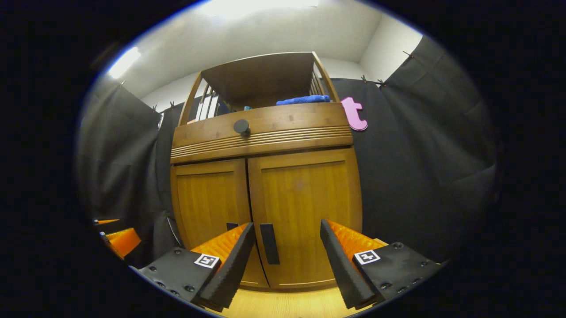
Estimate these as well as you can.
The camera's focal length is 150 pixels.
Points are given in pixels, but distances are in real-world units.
The distance from the spot at (208, 107) to the spot at (275, 205) is 24.3 inches.
The depth of the round dark knob at (241, 126) is 13.6 inches.
The shoe cabinet at (265, 176) lies at roughly 14.2 inches from the camera.
By my estimate, the spot at (208, 107) is 23.4 inches from the camera.
The spot at (327, 158) sits 13.8 inches from the camera.
The distance between the lens and the spot at (216, 205) is 13.9 inches.
